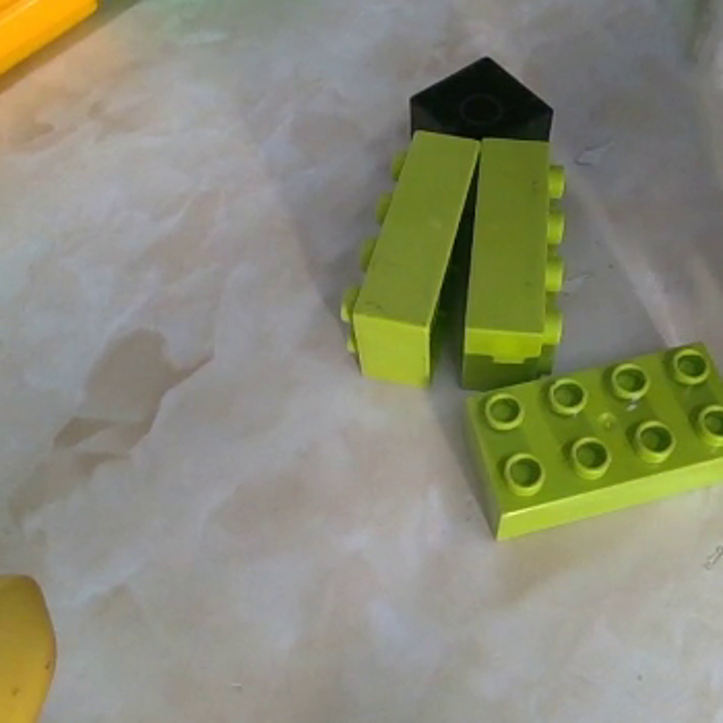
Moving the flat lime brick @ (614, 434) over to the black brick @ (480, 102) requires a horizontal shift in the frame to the left.
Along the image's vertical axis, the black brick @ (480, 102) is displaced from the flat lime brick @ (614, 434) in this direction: up.
